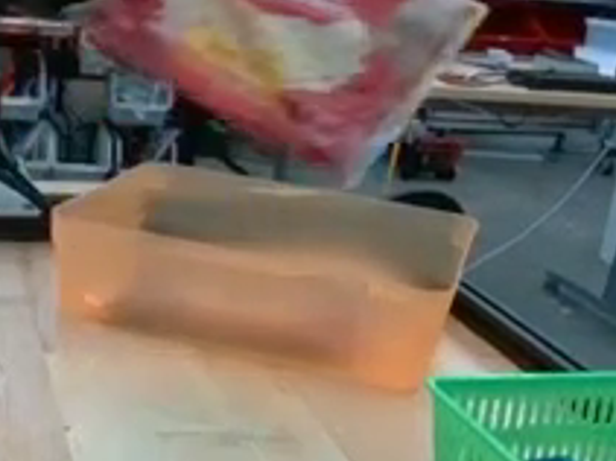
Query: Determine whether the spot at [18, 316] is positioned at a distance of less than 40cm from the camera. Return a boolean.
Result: false
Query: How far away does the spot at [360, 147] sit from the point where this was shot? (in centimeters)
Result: 43.7cm
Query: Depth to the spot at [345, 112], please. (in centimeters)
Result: 44.3cm
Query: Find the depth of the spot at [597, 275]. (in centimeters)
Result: 356.6cm
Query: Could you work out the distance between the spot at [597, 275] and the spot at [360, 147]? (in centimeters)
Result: 327.6cm
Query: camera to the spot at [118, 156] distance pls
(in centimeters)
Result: 251.1cm
